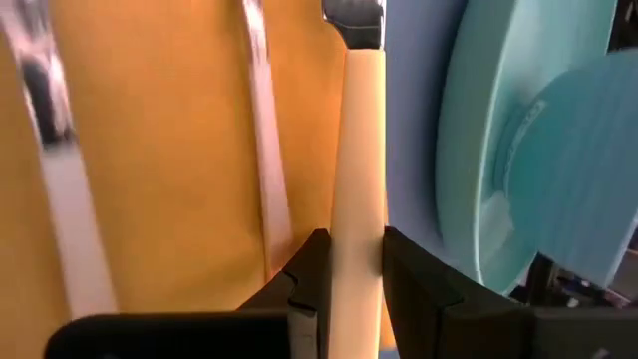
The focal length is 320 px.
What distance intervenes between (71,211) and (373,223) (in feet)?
0.257

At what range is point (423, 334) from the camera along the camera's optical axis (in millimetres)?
66

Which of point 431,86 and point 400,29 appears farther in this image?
point 431,86

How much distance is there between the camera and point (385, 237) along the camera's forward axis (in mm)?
98

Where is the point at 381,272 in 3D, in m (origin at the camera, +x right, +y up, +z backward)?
(0.018, -0.028, -0.099)

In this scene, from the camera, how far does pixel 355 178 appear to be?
103mm

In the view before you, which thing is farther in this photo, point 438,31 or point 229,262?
point 438,31

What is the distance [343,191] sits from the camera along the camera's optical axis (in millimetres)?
104

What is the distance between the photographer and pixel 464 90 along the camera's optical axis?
0.142m

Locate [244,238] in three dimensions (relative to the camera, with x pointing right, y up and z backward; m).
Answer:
(-0.024, -0.018, -0.102)

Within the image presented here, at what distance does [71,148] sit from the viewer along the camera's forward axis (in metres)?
0.065

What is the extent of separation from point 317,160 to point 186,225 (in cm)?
5.0

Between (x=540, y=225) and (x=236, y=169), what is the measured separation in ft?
0.656

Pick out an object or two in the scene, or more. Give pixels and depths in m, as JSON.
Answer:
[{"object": "knife", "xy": [359, 179], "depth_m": 0.103}]

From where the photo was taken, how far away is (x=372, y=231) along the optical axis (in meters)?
0.103

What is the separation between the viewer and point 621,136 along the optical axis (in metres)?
0.164

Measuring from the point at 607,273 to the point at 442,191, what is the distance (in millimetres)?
104
